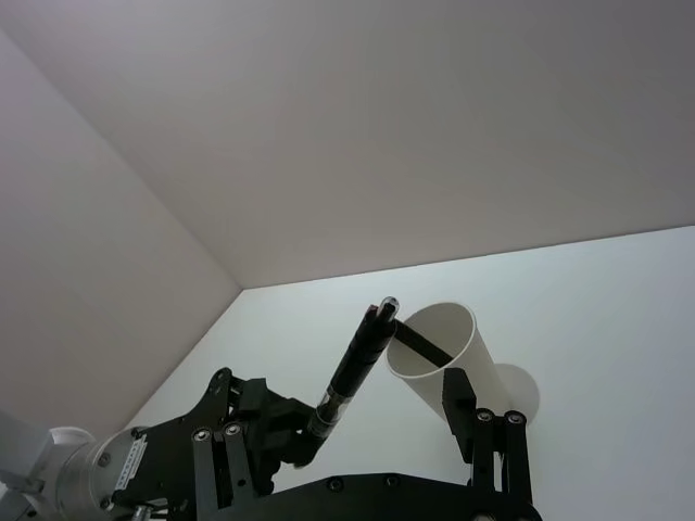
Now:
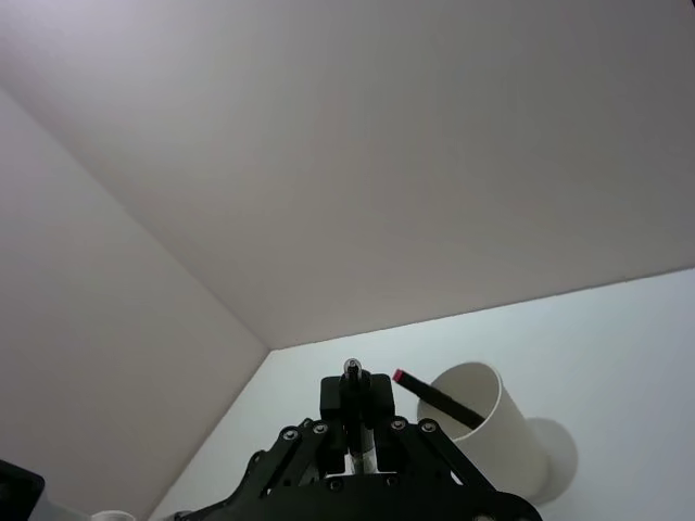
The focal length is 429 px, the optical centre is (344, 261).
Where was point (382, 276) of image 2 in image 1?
[362, 218]
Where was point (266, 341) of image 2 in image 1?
[239, 280]
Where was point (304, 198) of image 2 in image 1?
[287, 128]
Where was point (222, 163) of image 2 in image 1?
[201, 83]
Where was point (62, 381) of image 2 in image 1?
[21, 303]
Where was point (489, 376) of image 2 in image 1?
[464, 317]
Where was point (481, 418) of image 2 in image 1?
[449, 357]
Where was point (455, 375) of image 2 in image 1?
[430, 314]
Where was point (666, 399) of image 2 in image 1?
[629, 351]
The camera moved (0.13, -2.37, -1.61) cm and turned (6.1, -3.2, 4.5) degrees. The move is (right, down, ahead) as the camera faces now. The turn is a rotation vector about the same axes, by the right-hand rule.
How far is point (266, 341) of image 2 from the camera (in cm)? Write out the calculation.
Same point in image 1: (239, 280)
Lens distortion: small
Without the rotation = (239, 280) rotated by (-6.1, 3.2, -4.5) degrees = (267, 333)
Parallax in y = 333 - 341 = -8 px, too small to triangulate
Depth by eye: about 106.9 cm
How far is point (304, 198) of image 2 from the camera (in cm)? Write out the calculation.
Same point in image 1: (287, 128)
Lens distortion: small
Without the rotation = (287, 128) rotated by (-6.1, 3.2, -4.5) degrees = (304, 181)
Parallax in y = 181 - 198 = -17 px
Pixels from centre = 181 - 261 = -80 px
Depth = (focal length * move down - pixels from centre * move ahead) / parallax = (429 * (-2.37) - (-80) * (-1.61)) / (-17) = (-1016.73 - 128.8) / (-17) = -1145.53 / (-17) = 67.4 cm
